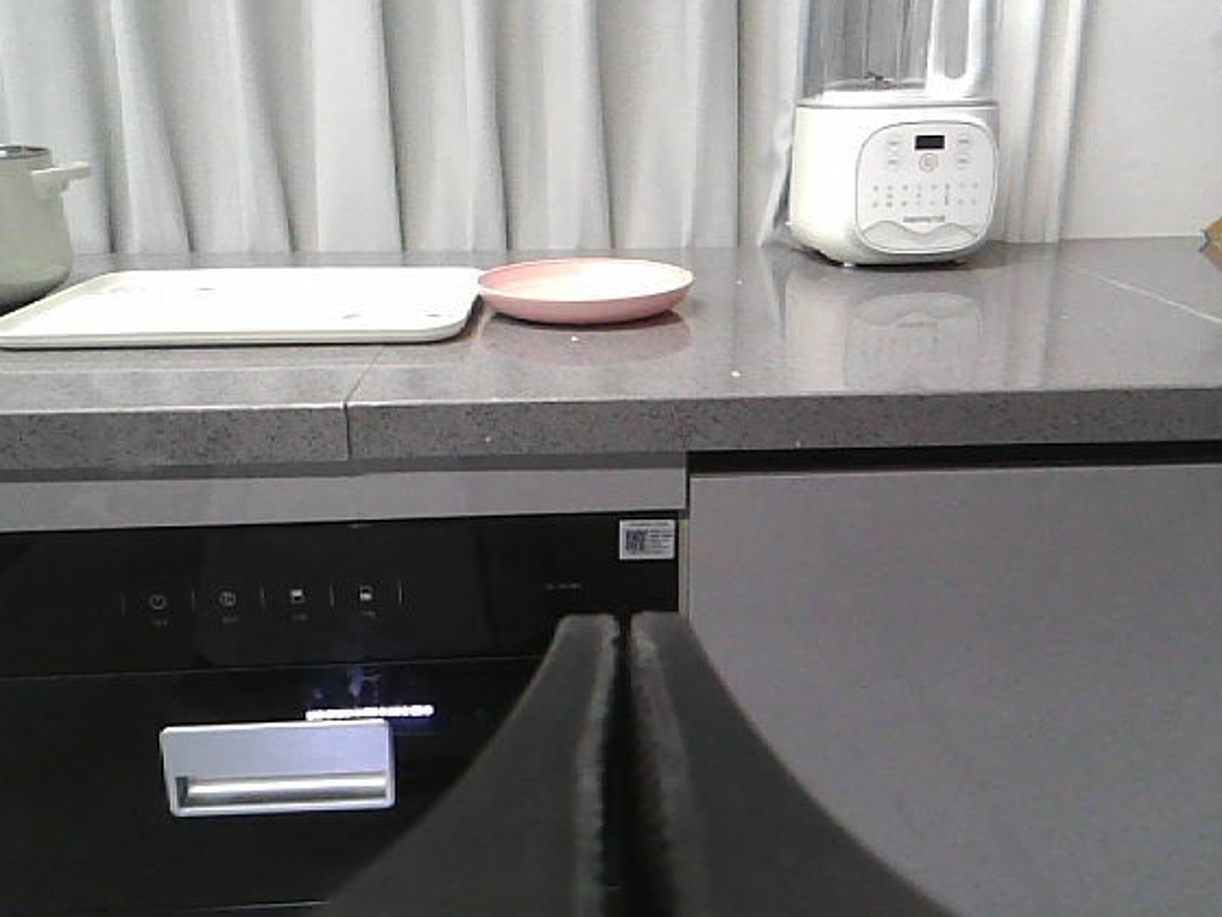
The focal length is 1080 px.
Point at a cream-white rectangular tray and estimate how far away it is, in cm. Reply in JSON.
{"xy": [206, 304], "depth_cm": 98.0}
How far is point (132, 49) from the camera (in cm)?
123.9
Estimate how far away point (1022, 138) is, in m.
1.308
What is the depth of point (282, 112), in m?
1.277
